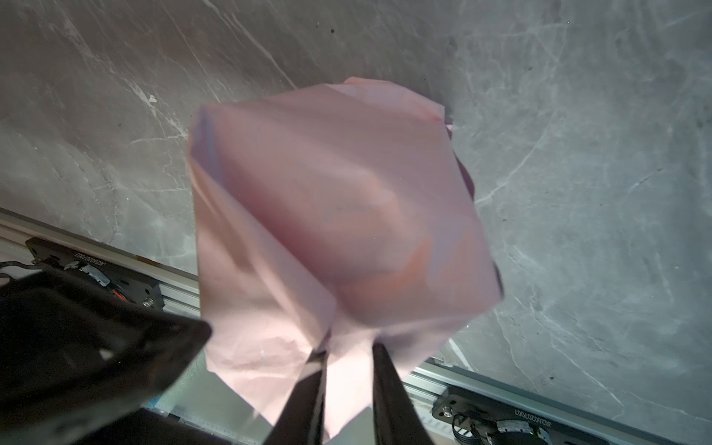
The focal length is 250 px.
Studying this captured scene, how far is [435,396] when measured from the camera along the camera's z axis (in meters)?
0.334

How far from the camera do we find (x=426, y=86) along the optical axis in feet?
0.529

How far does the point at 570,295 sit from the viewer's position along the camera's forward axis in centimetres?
21.4

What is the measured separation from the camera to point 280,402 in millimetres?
118

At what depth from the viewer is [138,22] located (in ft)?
0.592

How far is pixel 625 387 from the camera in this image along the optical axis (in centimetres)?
25.1

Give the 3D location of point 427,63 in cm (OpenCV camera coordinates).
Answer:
(4.9, -8.8, 15.5)

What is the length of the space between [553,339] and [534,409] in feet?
0.392

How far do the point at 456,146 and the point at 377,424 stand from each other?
0.160m

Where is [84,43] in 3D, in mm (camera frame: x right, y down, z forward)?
(-209, -128, 198)

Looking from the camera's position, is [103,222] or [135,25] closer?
[135,25]

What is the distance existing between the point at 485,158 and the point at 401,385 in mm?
155

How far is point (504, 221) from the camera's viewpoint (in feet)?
0.637

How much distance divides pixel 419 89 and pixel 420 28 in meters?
0.031

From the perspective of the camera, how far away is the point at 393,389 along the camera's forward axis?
0.230ft

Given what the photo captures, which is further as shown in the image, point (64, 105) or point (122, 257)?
point (122, 257)

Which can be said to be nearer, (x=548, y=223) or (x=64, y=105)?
(x=548, y=223)
